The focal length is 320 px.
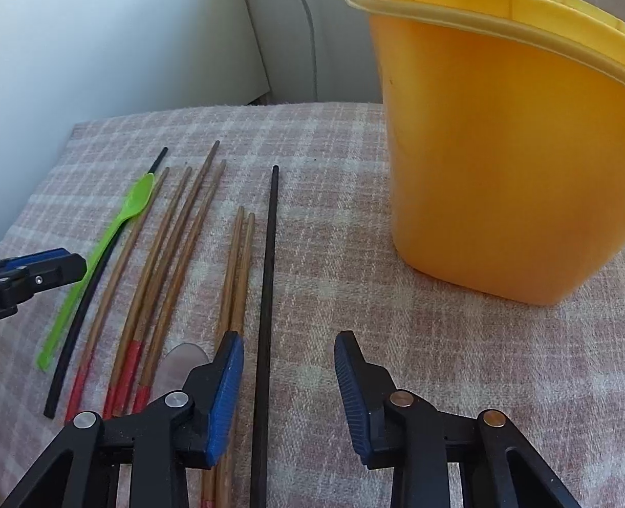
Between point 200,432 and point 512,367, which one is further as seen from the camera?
point 512,367

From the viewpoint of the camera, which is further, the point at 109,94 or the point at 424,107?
the point at 109,94

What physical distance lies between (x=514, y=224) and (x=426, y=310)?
69mm

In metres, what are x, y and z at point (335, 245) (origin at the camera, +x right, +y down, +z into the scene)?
(0.013, -0.005, 0.180)

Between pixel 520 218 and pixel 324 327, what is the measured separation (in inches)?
4.10

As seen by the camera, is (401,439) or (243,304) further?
(243,304)

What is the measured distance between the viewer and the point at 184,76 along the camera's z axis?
0.41 meters

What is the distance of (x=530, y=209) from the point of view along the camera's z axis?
8.9 centimetres

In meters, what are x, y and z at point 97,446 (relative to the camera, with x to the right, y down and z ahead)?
(-0.051, 0.047, 0.052)

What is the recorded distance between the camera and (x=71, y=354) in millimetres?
157

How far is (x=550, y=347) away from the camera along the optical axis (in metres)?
0.13

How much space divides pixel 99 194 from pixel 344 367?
0.27 m

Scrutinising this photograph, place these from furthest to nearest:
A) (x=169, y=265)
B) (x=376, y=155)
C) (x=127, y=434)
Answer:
(x=376, y=155), (x=169, y=265), (x=127, y=434)

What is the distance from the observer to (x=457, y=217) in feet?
0.37

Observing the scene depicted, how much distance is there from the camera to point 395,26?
6.5cm

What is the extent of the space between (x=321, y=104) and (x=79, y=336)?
27.1cm

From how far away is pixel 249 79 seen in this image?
505 mm

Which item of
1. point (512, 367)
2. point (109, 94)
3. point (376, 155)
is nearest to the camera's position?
point (512, 367)

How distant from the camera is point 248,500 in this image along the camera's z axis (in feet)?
0.36

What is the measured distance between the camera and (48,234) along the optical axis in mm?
224

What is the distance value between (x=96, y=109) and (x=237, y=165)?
11.98 inches

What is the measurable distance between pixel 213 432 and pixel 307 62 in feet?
1.60

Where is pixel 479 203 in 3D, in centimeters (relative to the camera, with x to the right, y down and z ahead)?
(6.0, -1.8, 10.0)
